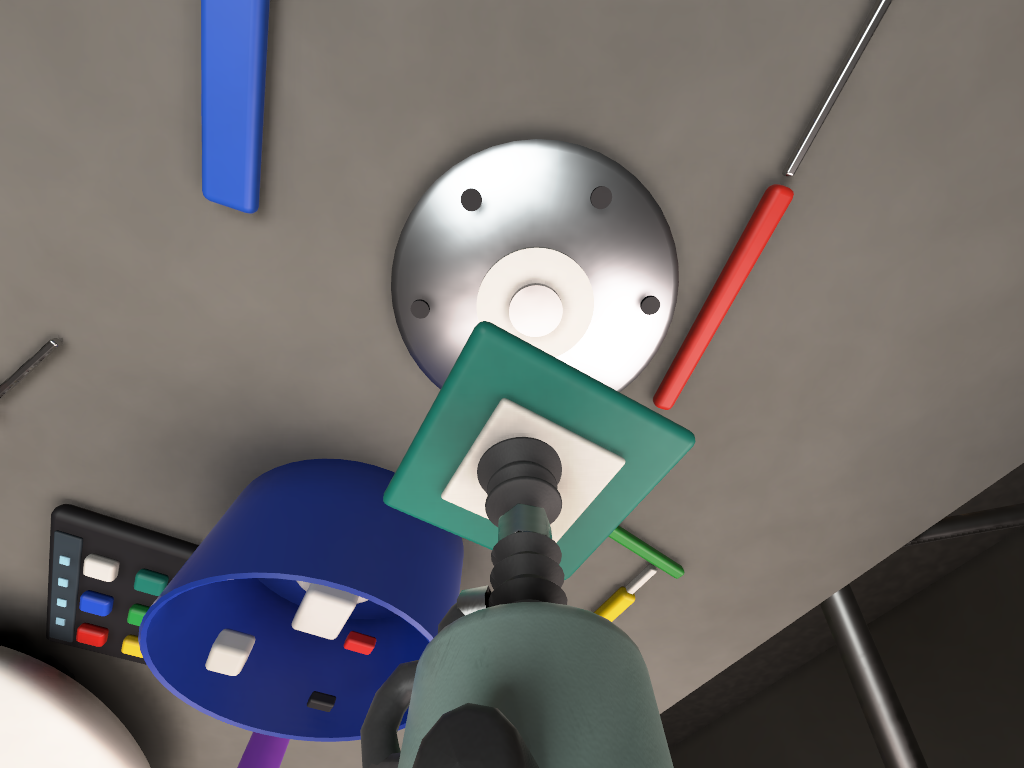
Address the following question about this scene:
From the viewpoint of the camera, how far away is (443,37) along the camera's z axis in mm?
221

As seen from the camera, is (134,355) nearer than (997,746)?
Yes

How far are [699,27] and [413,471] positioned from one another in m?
0.264

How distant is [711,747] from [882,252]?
105.67 inches

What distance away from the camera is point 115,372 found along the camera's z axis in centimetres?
31.5

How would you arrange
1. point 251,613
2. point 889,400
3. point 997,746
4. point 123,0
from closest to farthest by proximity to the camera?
point 123,0
point 889,400
point 251,613
point 997,746

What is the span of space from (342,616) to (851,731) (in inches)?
88.49

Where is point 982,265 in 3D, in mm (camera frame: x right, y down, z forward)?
(312, -79, 279)

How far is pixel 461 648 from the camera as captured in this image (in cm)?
6.2

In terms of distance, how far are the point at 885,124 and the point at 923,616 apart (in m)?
2.149

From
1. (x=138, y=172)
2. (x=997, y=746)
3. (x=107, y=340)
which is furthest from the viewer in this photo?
(x=997, y=746)

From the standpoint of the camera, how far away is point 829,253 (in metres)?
0.274

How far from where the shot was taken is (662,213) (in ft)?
0.832

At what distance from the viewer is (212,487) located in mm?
369

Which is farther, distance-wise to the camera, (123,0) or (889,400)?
(889,400)

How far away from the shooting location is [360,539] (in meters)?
0.295

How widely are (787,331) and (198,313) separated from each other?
416mm

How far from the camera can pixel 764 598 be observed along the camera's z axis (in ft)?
1.464

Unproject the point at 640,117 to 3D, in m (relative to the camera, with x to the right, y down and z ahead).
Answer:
(0.073, -0.151, 0.238)

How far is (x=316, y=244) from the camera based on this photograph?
27.1 cm

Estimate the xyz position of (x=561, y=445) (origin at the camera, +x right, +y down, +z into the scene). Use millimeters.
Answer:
(14, 17, 116)

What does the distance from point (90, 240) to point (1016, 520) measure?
3.878ft
